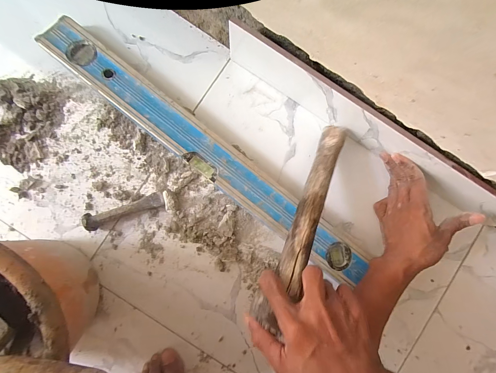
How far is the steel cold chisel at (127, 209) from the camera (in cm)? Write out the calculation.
Edges: (81, 223), (172, 198)
Physical span ≈ 14.2 cm
Span in the image = √((172 − 81)² + (223 − 198)²) = 94 px
Focal length ≈ 250 px
Distance = focal length × physical span / span in the image = 250 × 14.2 / 94 = 37.8 cm
